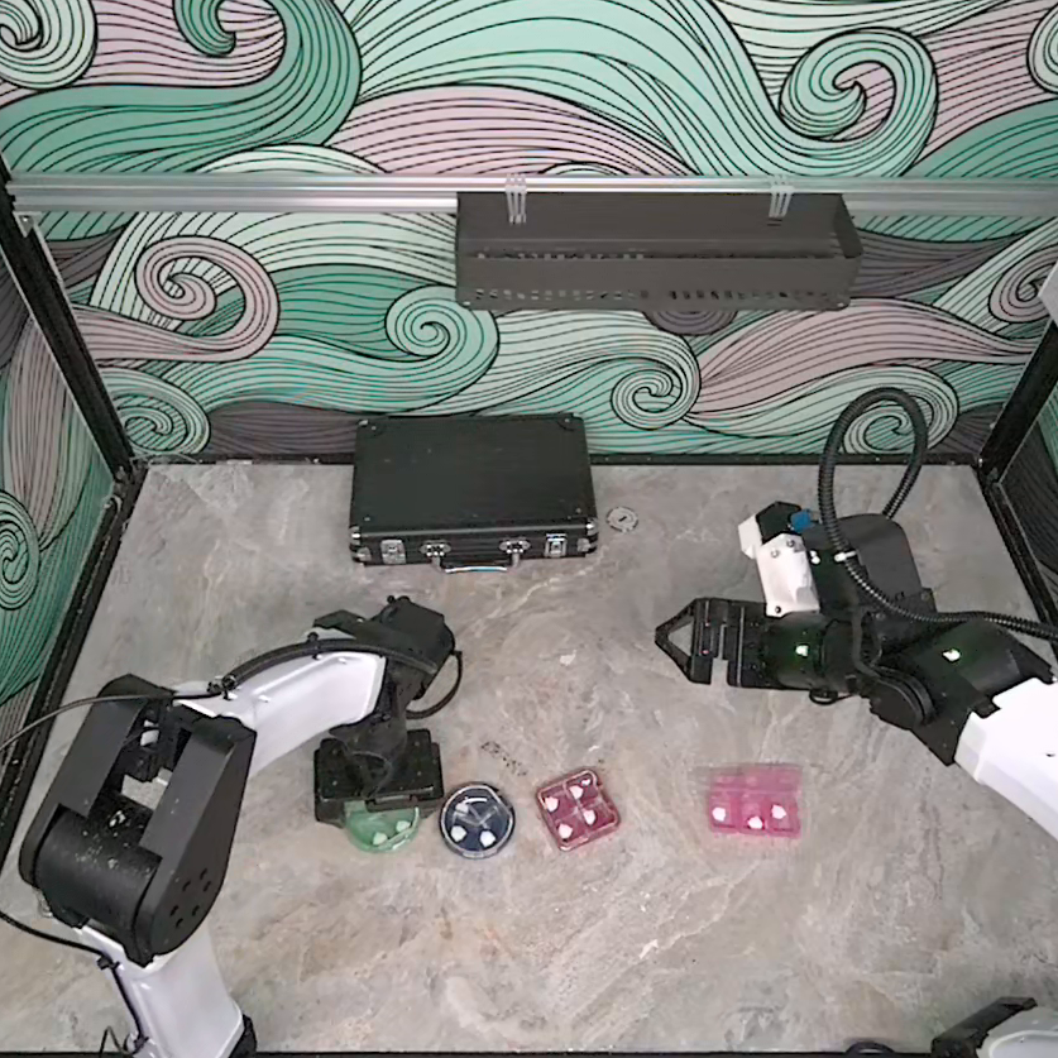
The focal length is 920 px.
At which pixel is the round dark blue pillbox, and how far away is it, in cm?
(475, 819), 90.1 cm
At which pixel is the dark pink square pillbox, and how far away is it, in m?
(577, 808), 0.910 m
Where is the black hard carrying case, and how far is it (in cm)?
(489, 496), 113.1 cm
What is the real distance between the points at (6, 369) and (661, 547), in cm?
78.0
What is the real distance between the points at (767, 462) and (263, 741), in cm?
89.5
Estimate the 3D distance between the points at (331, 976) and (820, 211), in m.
0.892
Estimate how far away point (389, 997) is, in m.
0.814
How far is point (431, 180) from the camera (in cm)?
97.0
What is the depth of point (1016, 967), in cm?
82.7
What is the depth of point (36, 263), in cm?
102.6
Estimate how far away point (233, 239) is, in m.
1.037
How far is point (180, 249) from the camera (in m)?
1.043
